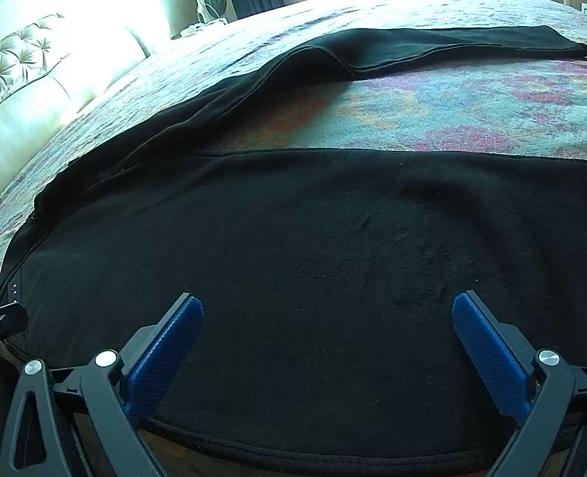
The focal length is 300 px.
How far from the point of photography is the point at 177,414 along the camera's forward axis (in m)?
0.12

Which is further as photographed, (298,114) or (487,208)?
(298,114)

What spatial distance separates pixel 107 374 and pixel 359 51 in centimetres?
37.1

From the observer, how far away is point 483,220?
12.8 cm

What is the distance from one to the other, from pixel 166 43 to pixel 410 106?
190.0 cm

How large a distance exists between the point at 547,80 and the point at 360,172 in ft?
0.81

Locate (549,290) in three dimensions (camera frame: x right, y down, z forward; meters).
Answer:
(0.106, 0.026, 0.093)

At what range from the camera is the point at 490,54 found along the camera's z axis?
25.7cm

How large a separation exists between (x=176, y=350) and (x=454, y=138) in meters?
0.21

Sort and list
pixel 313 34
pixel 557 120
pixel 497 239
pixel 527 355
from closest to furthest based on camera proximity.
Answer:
pixel 527 355, pixel 497 239, pixel 557 120, pixel 313 34

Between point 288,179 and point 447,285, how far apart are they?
0.12 meters

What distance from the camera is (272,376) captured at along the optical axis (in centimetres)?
11.8

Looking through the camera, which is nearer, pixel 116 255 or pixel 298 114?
pixel 116 255

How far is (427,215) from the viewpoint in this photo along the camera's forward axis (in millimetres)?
146

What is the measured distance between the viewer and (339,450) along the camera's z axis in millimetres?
88

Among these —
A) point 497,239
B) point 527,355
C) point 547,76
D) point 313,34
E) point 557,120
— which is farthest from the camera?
point 313,34

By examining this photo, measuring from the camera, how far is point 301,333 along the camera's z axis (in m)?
0.13

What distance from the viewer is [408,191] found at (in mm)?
158

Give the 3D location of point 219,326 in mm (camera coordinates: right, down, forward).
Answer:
(-37, 43, 142)

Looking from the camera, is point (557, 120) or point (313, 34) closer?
point (557, 120)

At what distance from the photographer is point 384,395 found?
9.8 centimetres

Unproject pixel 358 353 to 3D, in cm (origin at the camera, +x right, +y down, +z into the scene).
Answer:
(2.4, 4.6, 11.3)

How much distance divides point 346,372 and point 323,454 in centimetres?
3.5
